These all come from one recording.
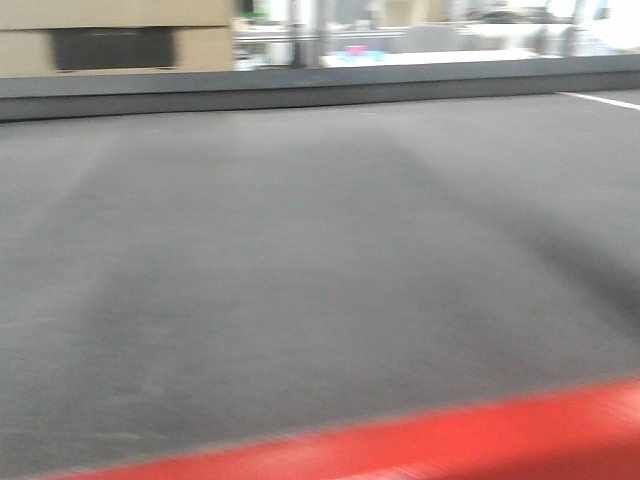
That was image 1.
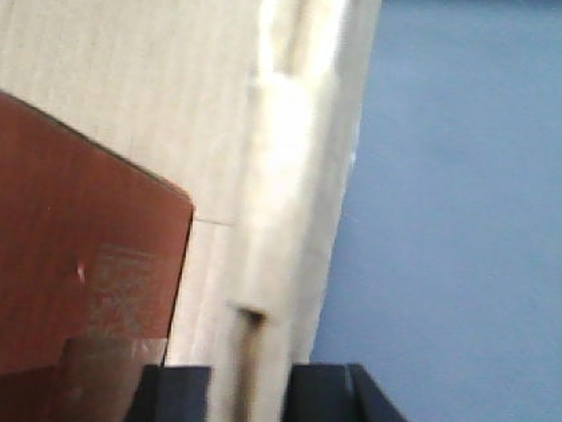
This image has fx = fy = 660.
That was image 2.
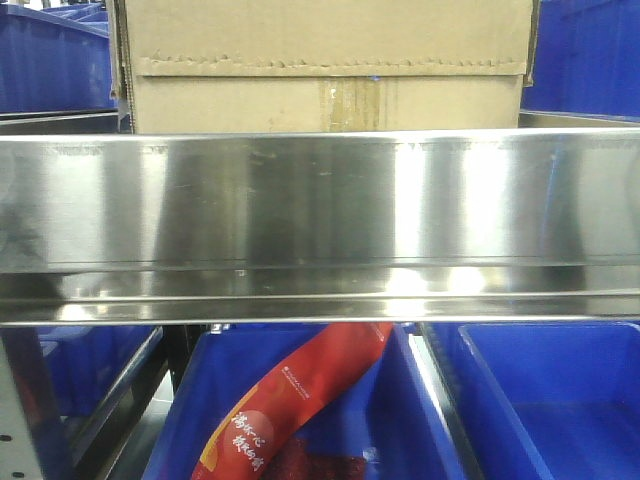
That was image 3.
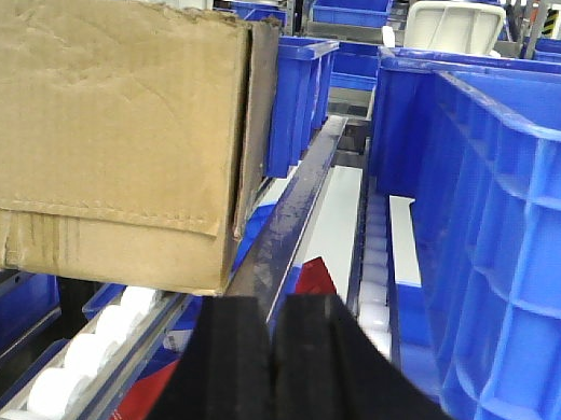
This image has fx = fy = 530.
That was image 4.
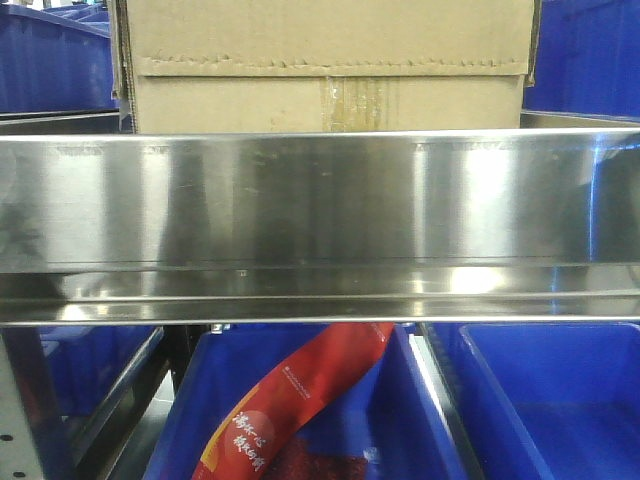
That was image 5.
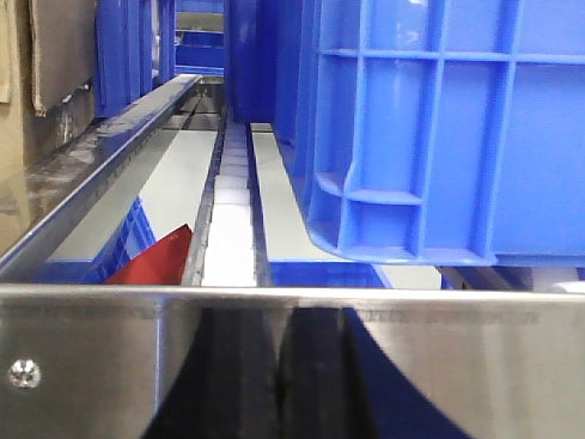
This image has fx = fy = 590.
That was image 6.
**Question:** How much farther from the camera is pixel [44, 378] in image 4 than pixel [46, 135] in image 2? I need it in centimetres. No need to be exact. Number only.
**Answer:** 17

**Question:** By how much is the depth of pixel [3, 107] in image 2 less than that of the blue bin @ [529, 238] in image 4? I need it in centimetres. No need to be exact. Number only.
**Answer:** 12

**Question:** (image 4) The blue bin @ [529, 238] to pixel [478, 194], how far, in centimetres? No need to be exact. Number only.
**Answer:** 7

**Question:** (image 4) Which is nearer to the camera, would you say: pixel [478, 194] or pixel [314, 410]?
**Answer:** pixel [314, 410]

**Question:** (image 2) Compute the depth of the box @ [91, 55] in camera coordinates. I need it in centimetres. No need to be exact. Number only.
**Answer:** 27

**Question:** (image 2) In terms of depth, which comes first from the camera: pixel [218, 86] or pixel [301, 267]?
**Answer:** pixel [301, 267]

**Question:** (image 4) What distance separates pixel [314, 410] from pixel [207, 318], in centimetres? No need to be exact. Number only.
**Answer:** 3

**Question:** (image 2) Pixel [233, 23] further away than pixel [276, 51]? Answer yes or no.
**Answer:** yes

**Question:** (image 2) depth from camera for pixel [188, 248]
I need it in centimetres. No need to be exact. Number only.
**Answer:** 25

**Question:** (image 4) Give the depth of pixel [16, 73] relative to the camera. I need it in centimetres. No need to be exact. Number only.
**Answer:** 34

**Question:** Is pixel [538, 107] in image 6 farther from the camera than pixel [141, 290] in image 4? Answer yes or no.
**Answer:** no

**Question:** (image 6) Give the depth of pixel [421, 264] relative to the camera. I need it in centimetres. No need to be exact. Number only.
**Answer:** 25

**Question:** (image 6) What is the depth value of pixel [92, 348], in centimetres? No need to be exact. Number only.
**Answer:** 17

